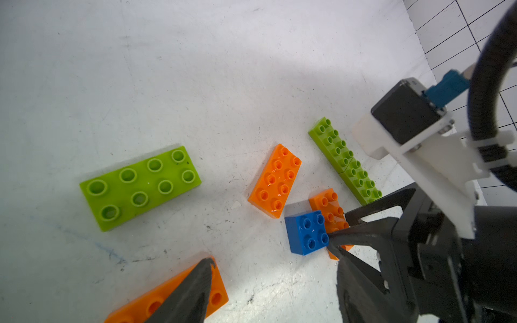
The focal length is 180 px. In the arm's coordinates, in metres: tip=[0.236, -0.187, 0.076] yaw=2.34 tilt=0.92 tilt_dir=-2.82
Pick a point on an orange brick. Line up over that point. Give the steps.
Orange brick: at (268, 197)
Where the gripper would land: (227, 252)
Gap right in the picture ≈ 0.029 m
Gap up in the picture ≈ 0.040 m
Picture right, in the arm's axes = (cos(yaw), sin(yaw)) = (cos(2.34), sin(2.34)) = (-0.696, 0.718)
Picture up, in the arm's axes = (-sin(yaw), cos(yaw)) = (-0.718, -0.696)
Move = gap right * picture right + gap up * picture up = 0.029 * (-0.696, 0.718) + 0.040 * (-0.718, -0.696) = (-0.049, -0.007) m
Target = tip + move = (0.236, -0.187) + (-0.049, -0.007) = (0.187, -0.194) m
Length of the move = sqrt((-0.049)^2 + (-0.007)^2) = 0.049 m
Lined up before moving (within 0.02 m)? 0.049 >= 0.02, so no
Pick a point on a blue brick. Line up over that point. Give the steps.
Blue brick: at (307, 236)
Where the gripper would land: (227, 252)
Gap right in the picture ≈ 0.067 m
Gap up in the picture ≈ 0.010 m
Picture right, in the arm's axes = (cos(yaw), sin(yaw)) = (cos(2.34), sin(2.34)) = (-0.696, 0.718)
Picture up, in the arm's axes = (-sin(yaw), cos(yaw)) = (-0.718, -0.696)
Move = gap right * picture right + gap up * picture up = 0.067 * (-0.696, 0.718) + 0.010 * (-0.718, -0.696) = (-0.054, 0.041) m
Target = tip + move = (0.236, -0.187) + (-0.054, 0.041) = (0.182, -0.146) m
Length of the move = sqrt((-0.054)^2 + 0.041^2) = 0.068 m
Lined up before moving (within 0.02 m)? 0.068 >= 0.02, so no
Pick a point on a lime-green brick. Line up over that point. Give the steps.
Lime-green brick: at (131, 190)
Where the gripper would land: (227, 252)
Gap right in the picture ≈ -0.071 m
Gap up in the picture ≈ 0.039 m
Picture right, in the arm's axes = (cos(yaw), sin(yaw)) = (cos(2.34), sin(2.34)) = (-0.696, 0.718)
Picture up, in the arm's axes = (-sin(yaw), cos(yaw)) = (-0.718, -0.696)
Move = gap right * picture right + gap up * picture up = -0.071 * (-0.696, 0.718) + 0.039 * (-0.718, -0.696) = (0.021, -0.078) m
Target = tip + move = (0.236, -0.187) + (0.021, -0.078) = (0.257, -0.265) m
Length of the move = sqrt(0.021^2 + (-0.078)^2) = 0.081 m
Lined up before moving (within 0.02 m)? 0.081 >= 0.02, so no
